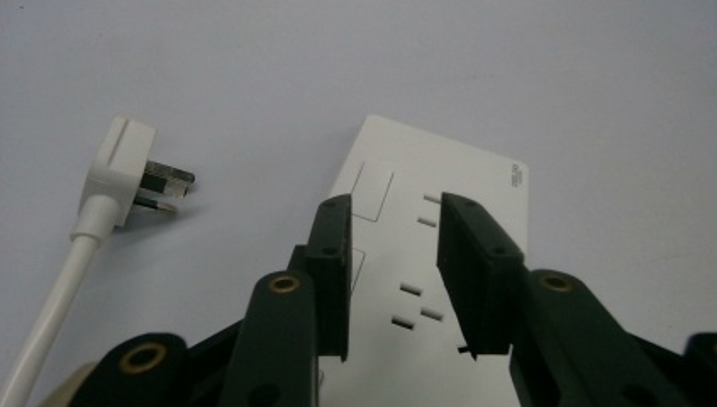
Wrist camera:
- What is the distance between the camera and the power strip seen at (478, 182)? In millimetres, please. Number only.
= 168
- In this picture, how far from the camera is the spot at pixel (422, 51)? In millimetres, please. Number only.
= 271
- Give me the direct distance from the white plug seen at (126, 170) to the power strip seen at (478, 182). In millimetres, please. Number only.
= 144
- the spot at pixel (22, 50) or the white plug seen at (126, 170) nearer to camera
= white plug seen at (126, 170)
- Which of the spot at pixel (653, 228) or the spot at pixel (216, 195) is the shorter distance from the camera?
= spot at pixel (216, 195)
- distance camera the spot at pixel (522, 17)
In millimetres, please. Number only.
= 329
